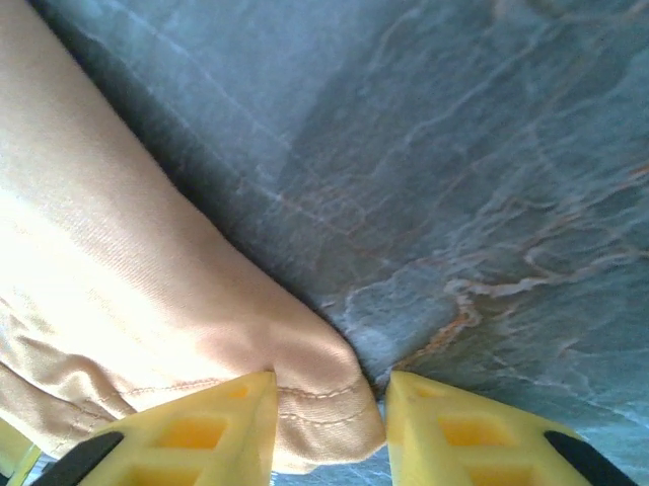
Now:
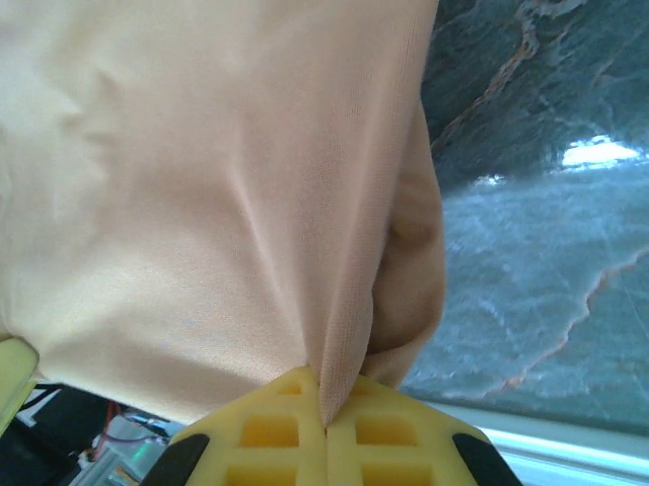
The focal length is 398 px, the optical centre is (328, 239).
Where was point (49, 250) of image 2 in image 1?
out of view
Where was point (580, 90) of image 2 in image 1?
[543, 358]
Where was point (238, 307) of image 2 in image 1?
out of view
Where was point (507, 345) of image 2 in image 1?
out of view
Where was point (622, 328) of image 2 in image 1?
out of view
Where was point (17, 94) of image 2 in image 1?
out of view
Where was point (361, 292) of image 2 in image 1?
moved
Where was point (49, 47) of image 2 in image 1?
out of view
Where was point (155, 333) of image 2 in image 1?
out of view
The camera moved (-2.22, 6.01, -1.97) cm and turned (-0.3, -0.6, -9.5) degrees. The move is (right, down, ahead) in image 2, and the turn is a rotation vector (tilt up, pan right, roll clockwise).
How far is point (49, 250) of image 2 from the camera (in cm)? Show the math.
Same point in image 1: out of view, so can't triangulate
Depth: about 17.2 cm
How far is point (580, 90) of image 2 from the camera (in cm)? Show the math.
Same point in image 1: (543, 358)
Lens distortion: small
With the camera's turn undone = (543, 358) rotated by (0.3, 0.6, 9.5) degrees = (525, 391)
Parallax in y = 391 - 90 = 301 px
Pixels from centre = 391 - 239 = 152 px
Depth = (focal length * move down - pixels from centre * move ahead) / parallax = (398 * 6.01 - 152 * (-1.97)) / 301 = (2391.98 - (-299.44)) / 301 = 2691.42 / 301 = 8.9 cm
